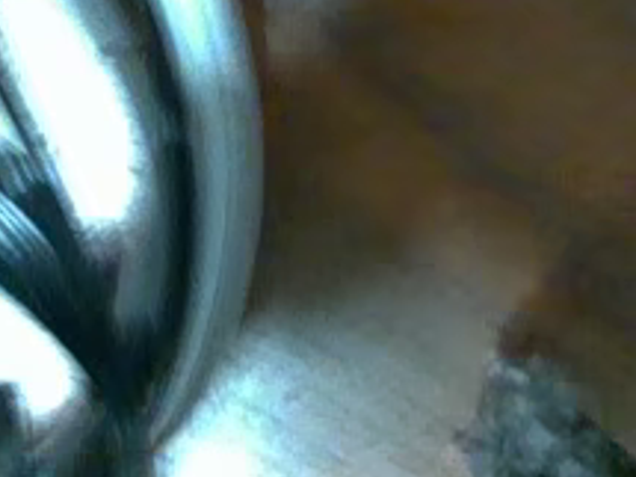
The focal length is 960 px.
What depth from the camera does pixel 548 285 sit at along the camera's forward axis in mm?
95

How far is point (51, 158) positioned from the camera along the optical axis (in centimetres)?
8.9

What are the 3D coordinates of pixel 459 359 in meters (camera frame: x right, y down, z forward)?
(0.014, 0.012, 0.099)

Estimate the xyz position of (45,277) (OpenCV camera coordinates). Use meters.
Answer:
(-0.026, 0.004, 0.092)

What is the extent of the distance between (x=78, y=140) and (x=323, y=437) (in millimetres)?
42

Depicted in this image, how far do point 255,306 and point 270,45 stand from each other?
2.8 centimetres

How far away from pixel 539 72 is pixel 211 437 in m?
0.053

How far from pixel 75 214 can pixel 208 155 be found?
0.049 feet

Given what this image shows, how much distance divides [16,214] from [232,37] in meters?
0.027

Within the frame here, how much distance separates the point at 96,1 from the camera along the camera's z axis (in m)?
0.082

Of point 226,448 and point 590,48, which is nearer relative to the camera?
point 590,48

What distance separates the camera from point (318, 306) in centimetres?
9.9

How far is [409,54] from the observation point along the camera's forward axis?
8.6 centimetres

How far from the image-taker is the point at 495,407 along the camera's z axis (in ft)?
0.316

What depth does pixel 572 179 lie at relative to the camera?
3.53 inches

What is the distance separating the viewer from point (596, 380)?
9.8 centimetres

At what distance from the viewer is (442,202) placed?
9.2 cm

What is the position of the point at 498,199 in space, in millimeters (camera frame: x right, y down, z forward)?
(17, -4, 91)

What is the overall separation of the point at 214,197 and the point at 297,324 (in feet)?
0.059

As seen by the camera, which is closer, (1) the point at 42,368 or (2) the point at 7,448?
(2) the point at 7,448
